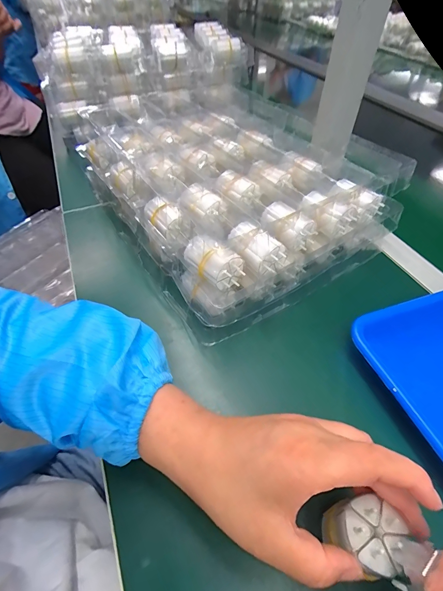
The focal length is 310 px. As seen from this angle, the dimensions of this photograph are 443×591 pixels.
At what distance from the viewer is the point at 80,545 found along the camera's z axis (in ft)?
0.92

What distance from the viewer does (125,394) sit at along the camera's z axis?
8.40 inches

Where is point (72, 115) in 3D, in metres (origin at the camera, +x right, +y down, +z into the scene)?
(-0.294, -0.354, 0.608)

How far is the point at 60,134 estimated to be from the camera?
61.5 cm

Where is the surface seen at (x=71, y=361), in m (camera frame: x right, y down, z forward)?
(-0.115, 0.050, 0.236)

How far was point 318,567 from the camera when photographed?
6.53 inches

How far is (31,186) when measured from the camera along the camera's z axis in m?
1.03

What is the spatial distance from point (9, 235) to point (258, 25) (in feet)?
7.07

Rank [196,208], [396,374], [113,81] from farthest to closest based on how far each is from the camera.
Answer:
[113,81]
[196,208]
[396,374]

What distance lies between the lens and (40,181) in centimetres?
103.9

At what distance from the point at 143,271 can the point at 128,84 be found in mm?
439

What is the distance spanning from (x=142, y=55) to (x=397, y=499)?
75.1 centimetres

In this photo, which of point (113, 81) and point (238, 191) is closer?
point (238, 191)

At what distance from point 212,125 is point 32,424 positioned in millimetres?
500

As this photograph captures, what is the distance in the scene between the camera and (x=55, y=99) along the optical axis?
0.58 metres

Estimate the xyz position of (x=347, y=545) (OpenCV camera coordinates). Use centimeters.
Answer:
(7.4, 14.6, 18.2)

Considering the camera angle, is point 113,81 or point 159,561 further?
point 113,81

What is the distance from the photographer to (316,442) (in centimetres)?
17.8

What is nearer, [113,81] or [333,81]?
[333,81]

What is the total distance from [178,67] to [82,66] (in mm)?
180

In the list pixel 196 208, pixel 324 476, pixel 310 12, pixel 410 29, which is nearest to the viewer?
pixel 324 476

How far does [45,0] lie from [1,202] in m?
0.56

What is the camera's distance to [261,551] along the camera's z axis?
171 millimetres
